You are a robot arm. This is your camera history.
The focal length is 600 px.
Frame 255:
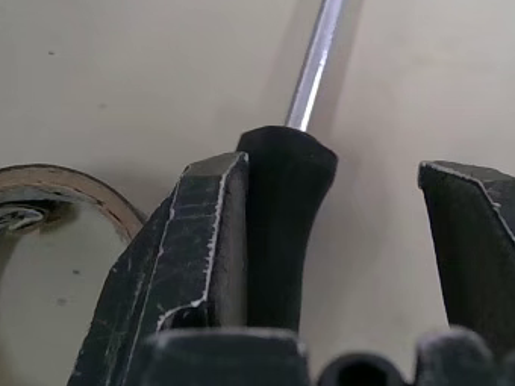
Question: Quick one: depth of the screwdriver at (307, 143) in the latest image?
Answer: 12.5 cm

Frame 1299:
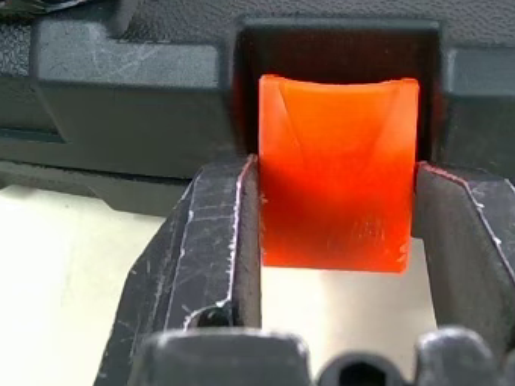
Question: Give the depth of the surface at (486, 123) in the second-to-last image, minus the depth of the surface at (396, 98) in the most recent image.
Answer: 2.5 cm

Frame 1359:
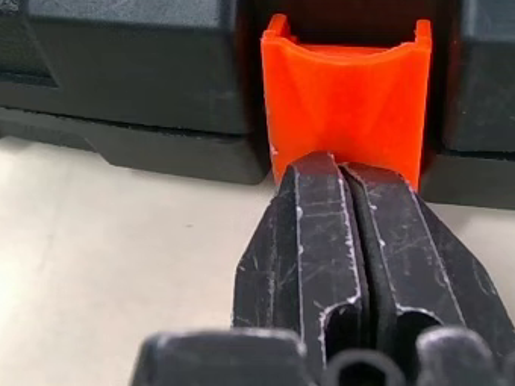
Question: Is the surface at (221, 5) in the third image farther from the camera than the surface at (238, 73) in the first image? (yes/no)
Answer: no

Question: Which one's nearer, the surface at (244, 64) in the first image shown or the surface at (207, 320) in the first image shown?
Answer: the surface at (207, 320) in the first image shown

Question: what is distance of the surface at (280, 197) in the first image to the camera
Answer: 12.1 cm

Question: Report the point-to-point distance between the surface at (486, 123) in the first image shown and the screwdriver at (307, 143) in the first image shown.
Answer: 4.2 cm

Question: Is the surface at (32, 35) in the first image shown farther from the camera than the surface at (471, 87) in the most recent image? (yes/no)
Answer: yes

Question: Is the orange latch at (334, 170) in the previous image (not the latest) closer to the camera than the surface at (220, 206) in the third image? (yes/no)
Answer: yes

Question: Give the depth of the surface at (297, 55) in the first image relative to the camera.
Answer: 13.7 cm

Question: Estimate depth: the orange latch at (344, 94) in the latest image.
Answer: 9.2 cm

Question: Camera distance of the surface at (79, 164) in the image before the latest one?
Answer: 13.4 cm

